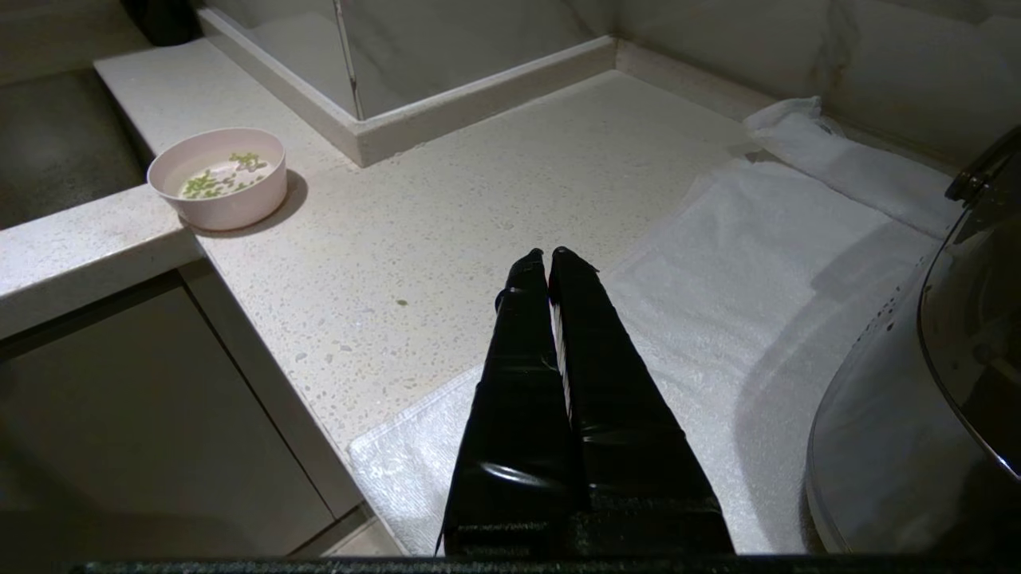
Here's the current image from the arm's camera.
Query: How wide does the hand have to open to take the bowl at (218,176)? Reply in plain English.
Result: A gripper closing on the bowl at (218,176) needs an opening of about 4.5 inches.
